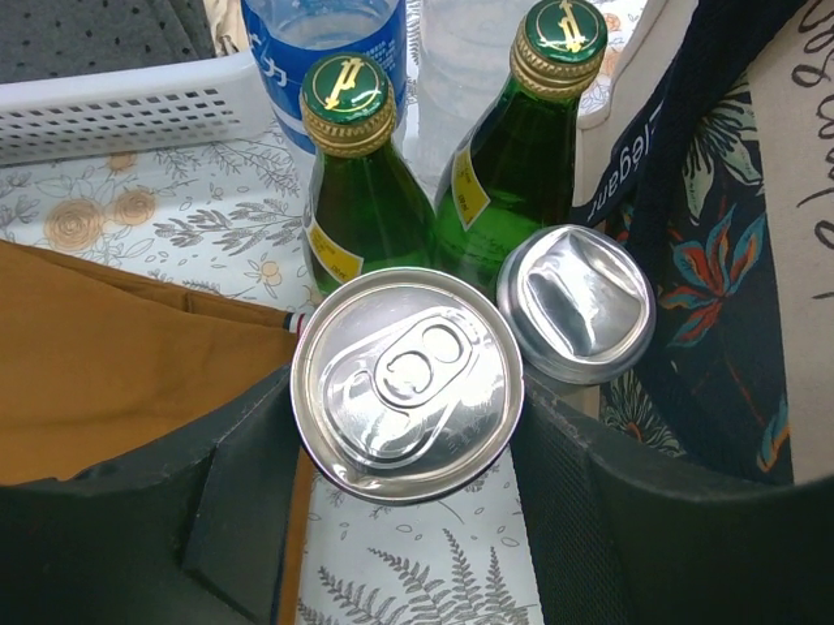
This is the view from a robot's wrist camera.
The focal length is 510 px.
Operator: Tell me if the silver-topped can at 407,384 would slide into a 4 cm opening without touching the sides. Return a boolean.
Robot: False
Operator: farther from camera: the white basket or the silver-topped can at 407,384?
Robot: The white basket.
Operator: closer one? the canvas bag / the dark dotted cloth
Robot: The canvas bag.
